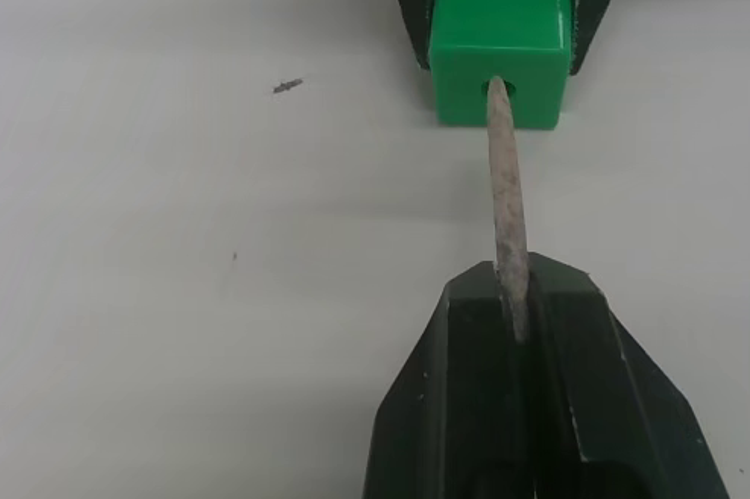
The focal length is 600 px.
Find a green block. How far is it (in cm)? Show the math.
Position in the image: (503, 12)
Edges: (432, 34), (570, 37)
Size in the image = √((570 - 432)² + (37 - 34)²) = 138 px
Physical size ≈ 2.8 cm
Depth = focal length × physical size / size in the image = 600 × 2.8 / 138 = 12.2 cm
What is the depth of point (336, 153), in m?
0.14
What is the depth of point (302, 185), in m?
0.14
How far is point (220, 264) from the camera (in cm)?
12.9
